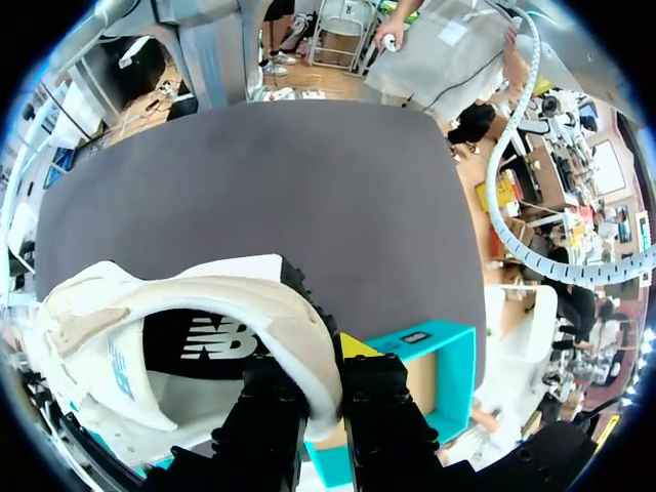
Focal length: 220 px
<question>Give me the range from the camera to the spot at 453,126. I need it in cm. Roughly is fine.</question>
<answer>158</answer>
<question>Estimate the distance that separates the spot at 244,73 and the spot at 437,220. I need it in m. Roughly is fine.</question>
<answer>0.90</answer>
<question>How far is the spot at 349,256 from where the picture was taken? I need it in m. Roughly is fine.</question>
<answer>0.46</answer>
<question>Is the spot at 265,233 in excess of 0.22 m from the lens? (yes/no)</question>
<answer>yes</answer>
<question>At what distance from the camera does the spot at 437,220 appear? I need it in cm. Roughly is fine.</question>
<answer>53</answer>
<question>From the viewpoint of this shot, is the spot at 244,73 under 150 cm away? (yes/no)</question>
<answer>yes</answer>
